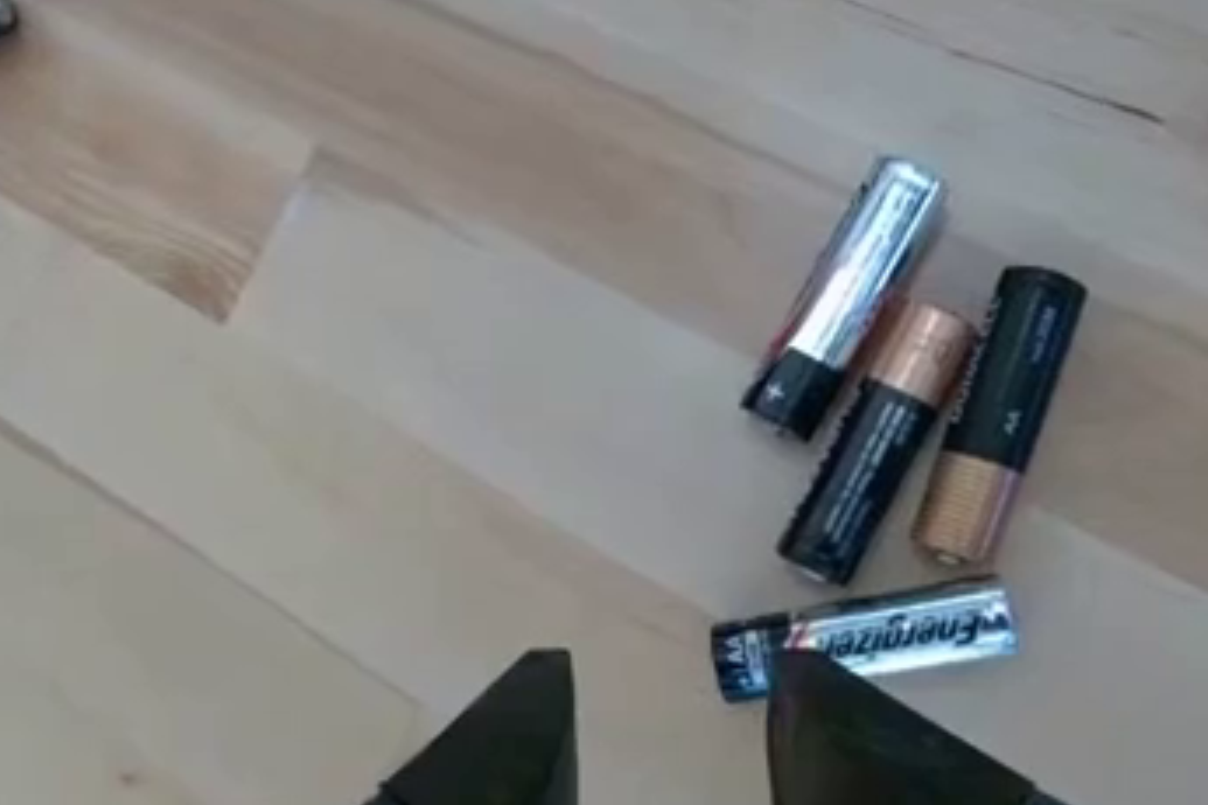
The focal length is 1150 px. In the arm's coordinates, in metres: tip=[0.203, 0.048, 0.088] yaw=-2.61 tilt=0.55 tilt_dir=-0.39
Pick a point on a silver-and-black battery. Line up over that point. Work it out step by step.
Silver-and-black battery: pixel (866, 638)
Where the gripper would land: (810, 655)
Offset right in the picture ~ 0.010 m
Offset up in the picture ~ 0.003 m
Picture right, in the arm's axes = (cos(yaw), sin(yaw)) = (cos(-2.61), sin(-2.61)) = (-0.862, -0.507)
Picture up, in the arm's axes = (-sin(yaw), cos(yaw)) = (0.507, -0.862)
Move = offset right * picture right + offset up * picture up = 0.010 * (-0.862, -0.507) + 0.003 * (0.507, -0.862) = (-0.007, -0.008) m
Target = tip + move = (0.203, 0.048) + (-0.007, -0.008) = (0.196, 0.040) m
Length of the move = sqrt((-0.007)**2 + (-0.008)**2) = 0.011 m
Lined up already (within 0.02 m)? 0.011 < 0.02, so yes
